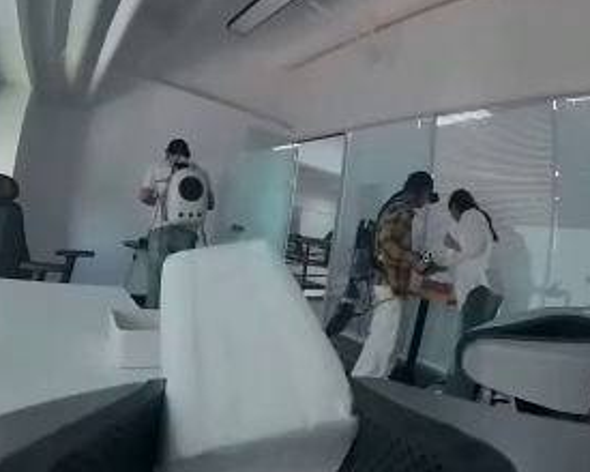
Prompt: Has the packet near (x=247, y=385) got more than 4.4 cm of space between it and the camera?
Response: Yes

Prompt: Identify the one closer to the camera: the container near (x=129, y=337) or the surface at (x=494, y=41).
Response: The container near (x=129, y=337)

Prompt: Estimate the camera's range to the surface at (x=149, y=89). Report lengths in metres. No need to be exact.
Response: 3.08 m

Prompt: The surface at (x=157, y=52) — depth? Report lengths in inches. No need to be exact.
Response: 121 in

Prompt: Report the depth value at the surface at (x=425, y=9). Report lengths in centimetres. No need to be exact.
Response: 281 cm

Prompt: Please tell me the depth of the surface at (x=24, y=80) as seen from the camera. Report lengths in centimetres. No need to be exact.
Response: 150 cm

